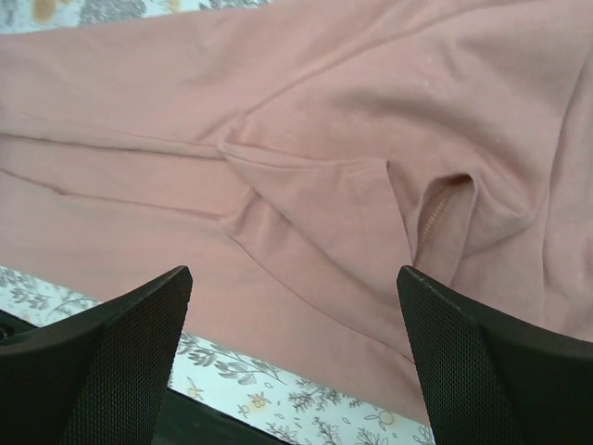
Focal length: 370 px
How far in the gripper's pointing direction does the pink cloth near (x=291, y=148) lie beyond the fingertips? In cm, please.
12.3 centimeters
How far left or right of the fingertips is the pink cloth near (x=291, y=148)? In cm, please.
0.3 centimeters to the left
